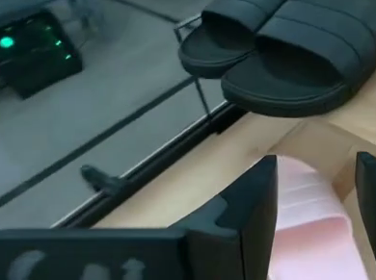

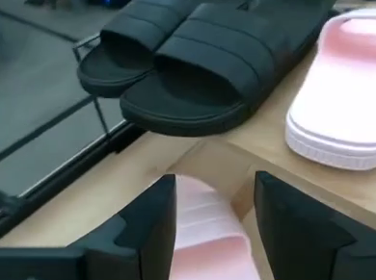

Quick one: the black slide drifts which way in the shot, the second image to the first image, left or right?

Right.

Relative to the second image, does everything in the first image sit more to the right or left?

Right.

